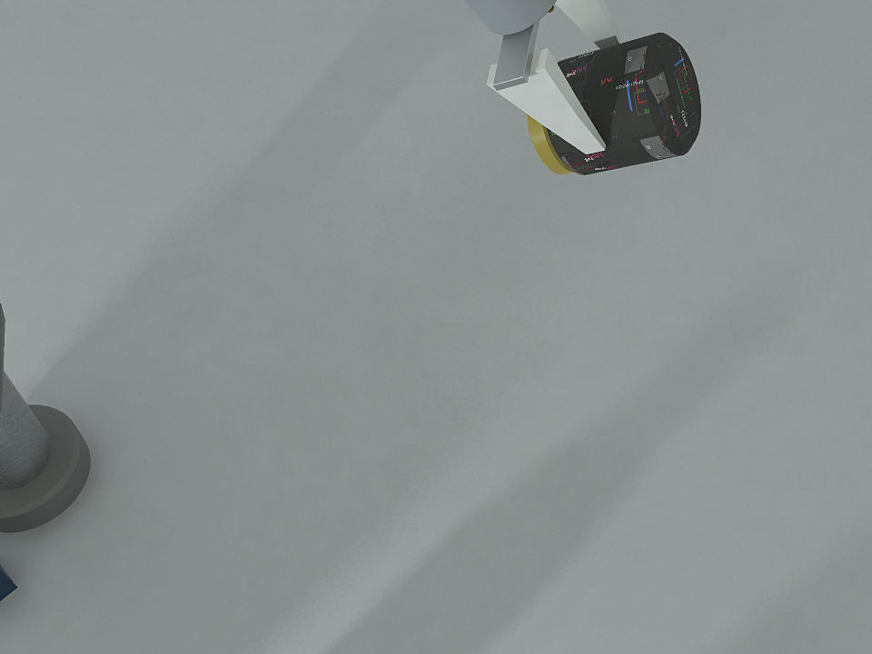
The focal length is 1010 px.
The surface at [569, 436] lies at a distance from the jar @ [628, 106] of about 338 mm.
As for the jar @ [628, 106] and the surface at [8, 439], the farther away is the surface at [8, 439].
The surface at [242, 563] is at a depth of 851 mm.
